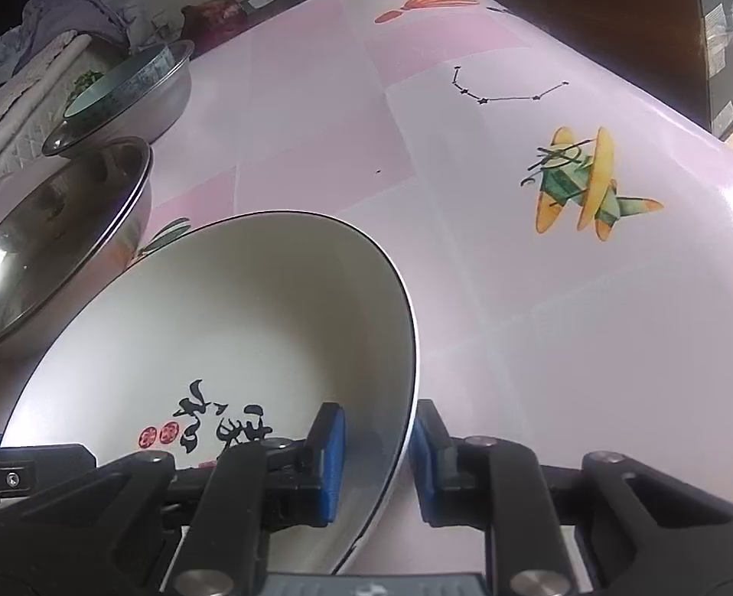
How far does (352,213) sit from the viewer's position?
0.875ft

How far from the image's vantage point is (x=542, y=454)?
15.5 centimetres

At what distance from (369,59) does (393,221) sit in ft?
0.615

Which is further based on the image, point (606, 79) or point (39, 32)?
point (39, 32)

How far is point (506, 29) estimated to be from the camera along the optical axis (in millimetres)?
363

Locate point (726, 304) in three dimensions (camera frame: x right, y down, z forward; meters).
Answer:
(0.115, 0.003, 0.158)

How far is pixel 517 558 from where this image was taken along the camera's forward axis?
6.2 centimetres

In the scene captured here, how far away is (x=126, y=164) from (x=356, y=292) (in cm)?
26.1

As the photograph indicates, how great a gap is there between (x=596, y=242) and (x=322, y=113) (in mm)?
215

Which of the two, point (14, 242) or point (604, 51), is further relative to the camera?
point (604, 51)

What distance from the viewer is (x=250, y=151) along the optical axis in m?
0.361

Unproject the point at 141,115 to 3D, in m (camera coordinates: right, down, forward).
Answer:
(-0.184, -0.148, 0.427)

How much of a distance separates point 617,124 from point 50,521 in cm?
25.7

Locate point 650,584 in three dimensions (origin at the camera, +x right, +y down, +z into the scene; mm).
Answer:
(32, 32, 52)

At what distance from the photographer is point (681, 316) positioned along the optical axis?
0.533 ft

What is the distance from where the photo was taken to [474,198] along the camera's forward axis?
0.238 metres

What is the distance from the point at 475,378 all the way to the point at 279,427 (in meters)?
0.065

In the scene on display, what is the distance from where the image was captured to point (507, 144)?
0.254 metres

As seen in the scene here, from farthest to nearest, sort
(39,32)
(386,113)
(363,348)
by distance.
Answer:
1. (39,32)
2. (386,113)
3. (363,348)

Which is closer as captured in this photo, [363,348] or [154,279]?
[363,348]

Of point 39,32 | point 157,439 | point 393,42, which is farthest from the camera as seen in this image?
point 39,32

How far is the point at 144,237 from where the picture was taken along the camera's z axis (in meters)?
0.341

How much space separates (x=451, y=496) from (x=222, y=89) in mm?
459
